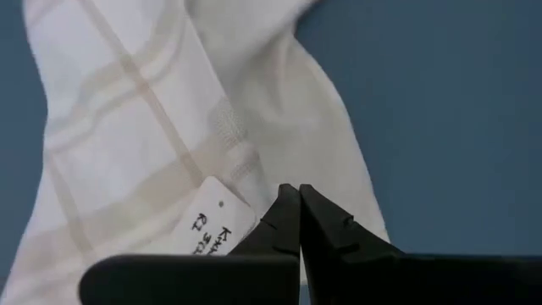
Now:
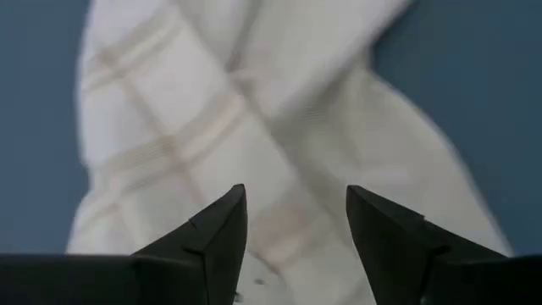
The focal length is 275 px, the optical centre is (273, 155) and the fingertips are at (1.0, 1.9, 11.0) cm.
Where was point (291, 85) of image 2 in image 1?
[242, 46]
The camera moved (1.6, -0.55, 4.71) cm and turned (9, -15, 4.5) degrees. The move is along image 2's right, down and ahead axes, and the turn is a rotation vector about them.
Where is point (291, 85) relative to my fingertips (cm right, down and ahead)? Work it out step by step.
In image 1: (242, 46)
Lens distortion: small
Corrected for the turn = (242, 46) rotated by (-9, 15, -4.5) degrees = (308, 93)
Disparity in x = 308 - 291 = 17 px
Pixels from centre = 308 - 273 = 35 px
Depth = (focal length × move right - pixels from centre × move ahead) / disparity = (275 × 1.6 - 35 × 4.71) / 17 = (440 - 164.85) / 17 = 275.15 / 17 = 16.2 cm
Right of the camera = (x - centre x) × depth / focal length = (291 - 273) × 16.2 / 275 = 1.1 cm
Down from the camera = (y - centre y) × depth / focal length = (85 - 155) × 16.2 / 275 = -4.1 cm
From the fingertips = (right, down, depth) - fingertips = (1.1, -4.1, 16.2) - (1.0, 1.9, 11.0) = (0.1, -6.0, 5.2) cm
Is that point where the fingertips would close? no
